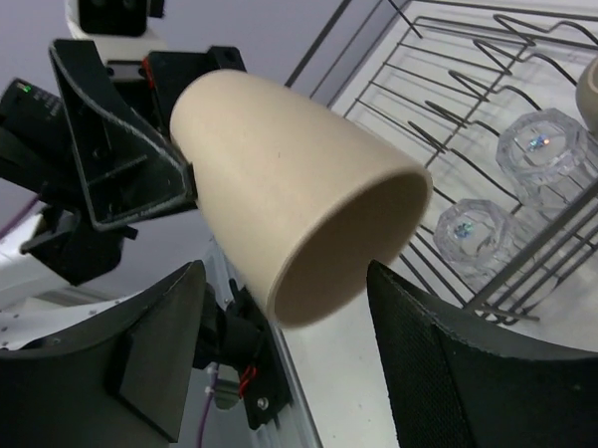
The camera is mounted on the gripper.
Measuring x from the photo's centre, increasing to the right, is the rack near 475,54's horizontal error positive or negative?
positive

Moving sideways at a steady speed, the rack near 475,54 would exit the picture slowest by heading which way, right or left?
left

